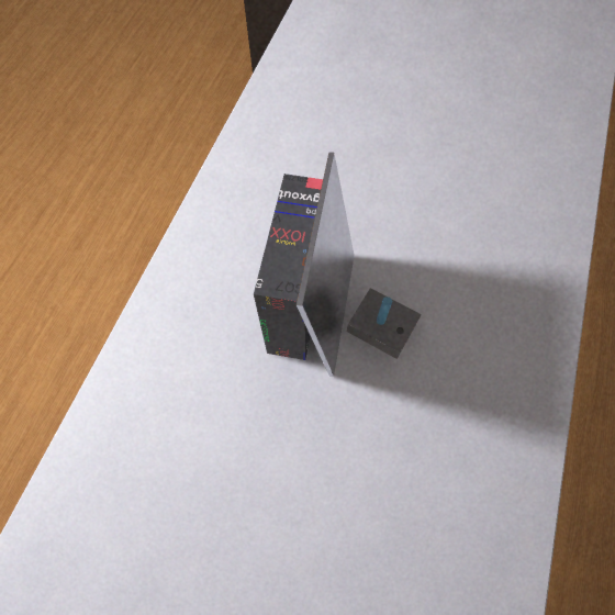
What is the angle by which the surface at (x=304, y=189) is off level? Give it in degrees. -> 0
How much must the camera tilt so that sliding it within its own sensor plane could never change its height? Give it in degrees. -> 24
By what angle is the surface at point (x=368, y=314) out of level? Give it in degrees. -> 0
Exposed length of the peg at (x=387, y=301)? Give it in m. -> 0.052
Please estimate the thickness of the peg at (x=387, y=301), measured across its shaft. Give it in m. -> 0.010
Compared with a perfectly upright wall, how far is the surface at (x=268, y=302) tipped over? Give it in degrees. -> 1
